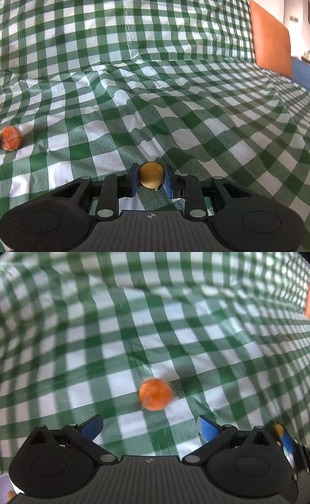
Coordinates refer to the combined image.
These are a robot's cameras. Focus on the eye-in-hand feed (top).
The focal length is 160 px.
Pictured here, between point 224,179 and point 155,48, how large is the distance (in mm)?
447

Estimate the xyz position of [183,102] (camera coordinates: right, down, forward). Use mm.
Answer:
(47, -38, 256)

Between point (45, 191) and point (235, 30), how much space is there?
0.822 metres

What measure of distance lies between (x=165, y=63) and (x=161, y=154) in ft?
1.026

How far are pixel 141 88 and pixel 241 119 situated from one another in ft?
0.633

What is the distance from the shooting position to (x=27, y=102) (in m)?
0.259

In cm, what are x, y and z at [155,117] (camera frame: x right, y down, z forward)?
(0.1, -1.2, 22.1)

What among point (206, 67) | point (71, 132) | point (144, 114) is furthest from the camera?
point (206, 67)

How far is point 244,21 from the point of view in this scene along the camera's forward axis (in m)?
0.561

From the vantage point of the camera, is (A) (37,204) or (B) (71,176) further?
(B) (71,176)

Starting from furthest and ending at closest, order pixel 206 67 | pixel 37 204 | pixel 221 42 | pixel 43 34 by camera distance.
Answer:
pixel 221 42, pixel 206 67, pixel 43 34, pixel 37 204

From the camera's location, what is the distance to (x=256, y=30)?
0.579 m

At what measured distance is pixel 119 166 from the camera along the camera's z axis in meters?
0.159

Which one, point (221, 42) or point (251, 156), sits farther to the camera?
point (221, 42)

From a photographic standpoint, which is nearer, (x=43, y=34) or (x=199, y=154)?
(x=199, y=154)

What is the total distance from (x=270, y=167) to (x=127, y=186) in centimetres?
17.7

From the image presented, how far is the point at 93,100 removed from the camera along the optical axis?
10.31 inches

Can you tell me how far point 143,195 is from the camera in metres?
0.129

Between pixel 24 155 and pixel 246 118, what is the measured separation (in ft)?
1.163

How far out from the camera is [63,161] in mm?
155

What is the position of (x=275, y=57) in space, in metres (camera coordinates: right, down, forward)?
(0.643, -0.371, 0.593)

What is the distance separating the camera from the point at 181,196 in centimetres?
9.1

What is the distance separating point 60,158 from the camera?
158 millimetres
